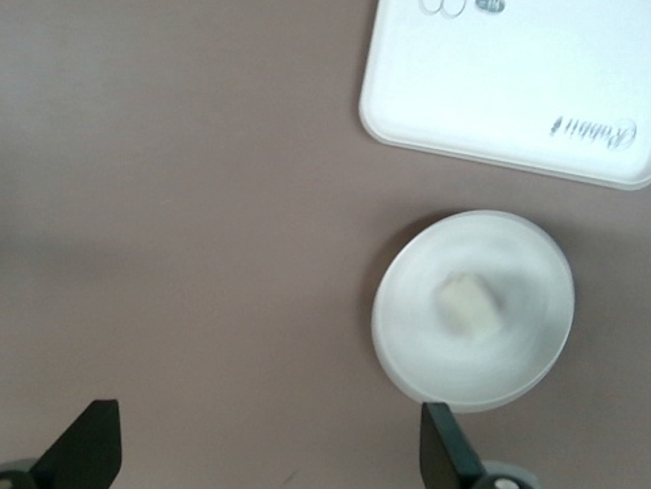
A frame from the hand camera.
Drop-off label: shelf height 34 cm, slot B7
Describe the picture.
A robot gripper's dark fingers hover over a brownish-grey surface holding a round white dish with a pale, blurry object in it and a white item with rounded corners.
From the plate at <419, 339>, how far is point <173, 414>?
roughly 10.3 in
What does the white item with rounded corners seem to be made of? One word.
Plastic
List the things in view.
Round white dish, pale blurry object, white lettered item, dark gripper fingers
Compute the depth of the plate at <419, 339> in camera coordinates.
That's 20.4 in.
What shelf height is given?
The shelf height given is 34 cm.
